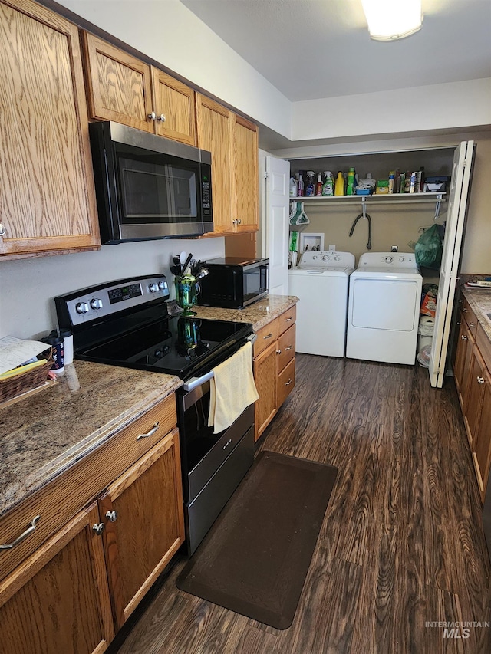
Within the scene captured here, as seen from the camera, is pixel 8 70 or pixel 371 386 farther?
pixel 371 386

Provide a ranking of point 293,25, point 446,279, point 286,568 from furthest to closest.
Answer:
point 446,279 → point 293,25 → point 286,568

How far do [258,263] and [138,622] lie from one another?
79.7 inches

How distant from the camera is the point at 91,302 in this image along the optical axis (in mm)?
1790

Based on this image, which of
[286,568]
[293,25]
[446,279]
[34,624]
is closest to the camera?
[34,624]

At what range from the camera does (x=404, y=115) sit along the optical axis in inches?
121

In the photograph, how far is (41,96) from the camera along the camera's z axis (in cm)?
121

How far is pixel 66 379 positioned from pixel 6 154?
0.75m

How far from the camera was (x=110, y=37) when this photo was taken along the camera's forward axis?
1.44 meters

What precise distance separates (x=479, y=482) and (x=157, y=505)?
1.65 metres

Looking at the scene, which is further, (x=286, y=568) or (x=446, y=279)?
(x=446, y=279)

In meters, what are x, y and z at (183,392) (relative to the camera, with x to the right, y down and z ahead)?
(-0.23, 0.25, 1.49)

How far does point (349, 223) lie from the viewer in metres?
4.30

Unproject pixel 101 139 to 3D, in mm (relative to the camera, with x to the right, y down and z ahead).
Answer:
(-511, -667, 1398)

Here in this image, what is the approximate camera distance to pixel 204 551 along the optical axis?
5.74 ft

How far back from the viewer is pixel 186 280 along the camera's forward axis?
2.29 meters

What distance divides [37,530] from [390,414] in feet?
8.38

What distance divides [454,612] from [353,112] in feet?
10.8

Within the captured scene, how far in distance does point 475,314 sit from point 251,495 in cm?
175

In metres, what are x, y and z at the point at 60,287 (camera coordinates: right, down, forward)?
(-0.80, -0.17, 1.71)

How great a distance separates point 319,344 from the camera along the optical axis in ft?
13.4

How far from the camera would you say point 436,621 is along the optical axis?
1436 millimetres

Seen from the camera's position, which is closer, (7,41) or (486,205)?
(7,41)
